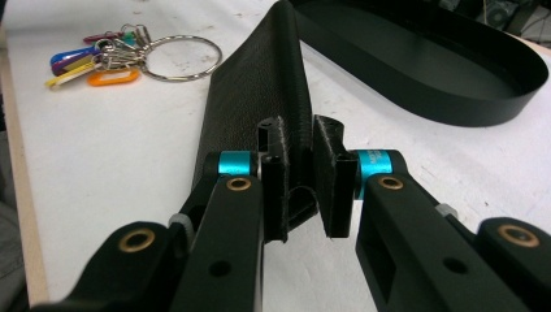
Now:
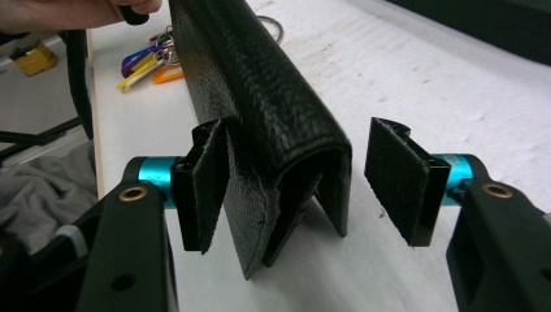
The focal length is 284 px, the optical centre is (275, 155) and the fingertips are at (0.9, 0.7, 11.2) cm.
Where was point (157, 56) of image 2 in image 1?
[95, 59]
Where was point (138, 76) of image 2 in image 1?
[72, 76]
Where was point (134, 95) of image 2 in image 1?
[65, 94]
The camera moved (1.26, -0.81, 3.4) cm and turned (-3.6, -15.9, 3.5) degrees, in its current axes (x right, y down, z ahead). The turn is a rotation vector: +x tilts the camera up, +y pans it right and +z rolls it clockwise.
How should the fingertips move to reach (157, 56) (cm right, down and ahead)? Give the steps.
Match in image 1: (95, 59)
Lens distortion: small
Without the rotation = (95, 59) rotated by (3.6, 15.9, -3.5) degrees = (183, 60)
Parallax in x = 183 - 157 = 26 px
Pixels from centre = 183 - 275 = -92 px
Depth = (focal length * move right - pixels from centre * move ahead) / parallax = (284 * 1.26 - (-92) * 3.4) / 26 = (357.84 - (-312.8)) / 26 = 670.64 / 26 = 25.8 cm
Right of the camera = (x - centre x) * depth / focal length = (157 - 275) * 25.8 / 284 = -10.7 cm
Down from the camera = (y - centre y) * depth / focal length = (56 - 155) * 25.8 / 284 = -9.0 cm
From the fingertips = (right, down, depth) - fingertips = (-10.7, -9.0, 25.8) - (0.9, 0.7, 11.2) = (-11.6, -9.7, 14.6) cm
If I closed now, would that point be between the fingertips? no
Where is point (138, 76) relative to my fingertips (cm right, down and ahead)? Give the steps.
Match in image 1: (72, 76)
Lens distortion: small
Without the rotation = (72, 76) rotated by (3.6, 15.9, -3.5) degrees = (167, 78)
Parallax in x = 167 - 138 = 29 px
Pixels from centre = 167 - 275 = -108 px
Depth = (focal length * move right - pixels from centre * move ahead) / parallax = (284 * 1.26 - (-108) * 3.4) / 29 = (357.84 - (-367.2)) / 29 = 725.04 / 29 = 25.0 cm
Right of the camera ≈ -12.2 cm
Down from the camera ≈ -7.1 cm
From the fingertips = (right, down, depth) - fingertips = (-12.2, -7.1, 25.0) - (0.9, 0.7, 11.2) = (-13.1, -7.8, 13.8) cm
If I closed now, would that point be between the fingertips? no
